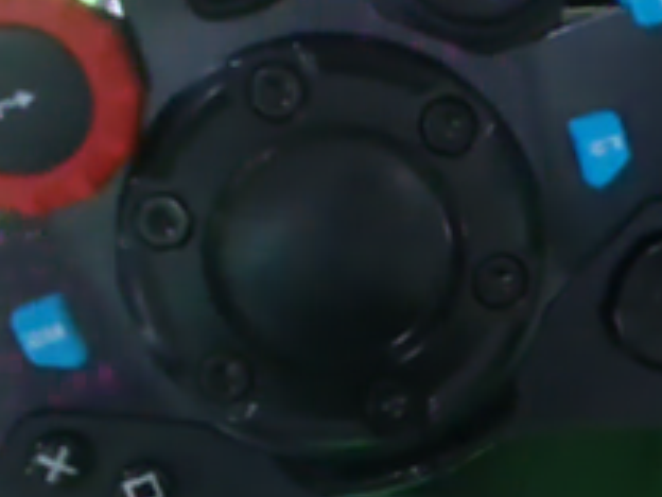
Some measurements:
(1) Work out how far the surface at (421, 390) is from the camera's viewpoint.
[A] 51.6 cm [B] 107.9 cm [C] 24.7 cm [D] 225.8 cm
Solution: [C] 24.7 cm
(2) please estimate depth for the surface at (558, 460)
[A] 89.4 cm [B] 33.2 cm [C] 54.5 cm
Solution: [B] 33.2 cm
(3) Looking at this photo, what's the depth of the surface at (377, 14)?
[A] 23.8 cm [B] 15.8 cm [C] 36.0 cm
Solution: [A] 23.8 cm
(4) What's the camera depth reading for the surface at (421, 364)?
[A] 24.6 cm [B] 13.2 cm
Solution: [A] 24.6 cm
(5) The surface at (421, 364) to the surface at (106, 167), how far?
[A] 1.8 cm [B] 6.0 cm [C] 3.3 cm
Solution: [B] 6.0 cm
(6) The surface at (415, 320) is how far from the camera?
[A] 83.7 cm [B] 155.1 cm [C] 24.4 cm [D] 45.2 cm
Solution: [C] 24.4 cm
